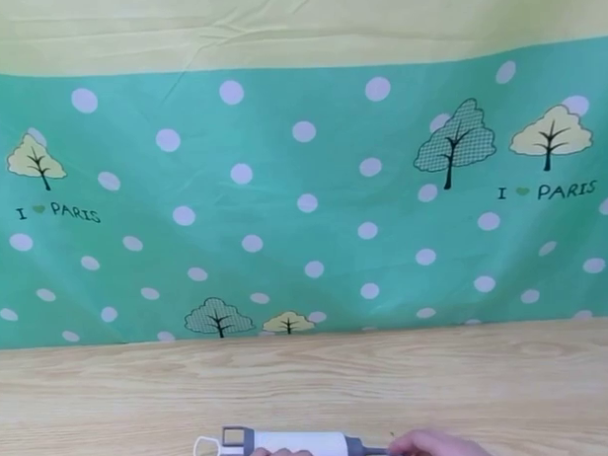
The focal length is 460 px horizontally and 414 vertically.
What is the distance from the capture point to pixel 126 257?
0.59 m

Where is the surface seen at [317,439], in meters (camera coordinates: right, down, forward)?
(0.014, 0.251, 0.490)

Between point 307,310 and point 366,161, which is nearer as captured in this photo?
point 366,161

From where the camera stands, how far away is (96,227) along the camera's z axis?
0.56m

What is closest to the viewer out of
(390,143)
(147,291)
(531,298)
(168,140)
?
(168,140)

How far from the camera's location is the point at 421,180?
2.000 ft

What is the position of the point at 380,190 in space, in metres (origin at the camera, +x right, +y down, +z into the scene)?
(0.093, -0.052, 0.603)

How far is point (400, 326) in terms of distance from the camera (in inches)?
27.96

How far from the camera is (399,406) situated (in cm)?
58.0

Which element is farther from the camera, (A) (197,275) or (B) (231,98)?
(A) (197,275)

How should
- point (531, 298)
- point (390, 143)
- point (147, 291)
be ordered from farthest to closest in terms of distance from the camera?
1. point (531, 298)
2. point (147, 291)
3. point (390, 143)

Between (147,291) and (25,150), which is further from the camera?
(147,291)

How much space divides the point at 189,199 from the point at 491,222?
1.296 feet

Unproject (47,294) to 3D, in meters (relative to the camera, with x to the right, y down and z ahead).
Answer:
(-0.365, 0.104, 0.605)

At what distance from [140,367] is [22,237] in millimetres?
265

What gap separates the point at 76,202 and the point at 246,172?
22.1 centimetres

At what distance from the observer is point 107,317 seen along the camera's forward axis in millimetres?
660

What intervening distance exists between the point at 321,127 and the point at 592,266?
0.45m

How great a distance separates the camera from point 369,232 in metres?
0.63

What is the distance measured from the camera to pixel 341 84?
517 mm

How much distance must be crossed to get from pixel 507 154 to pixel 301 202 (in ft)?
0.85

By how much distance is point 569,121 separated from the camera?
584mm

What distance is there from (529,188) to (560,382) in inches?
10.79
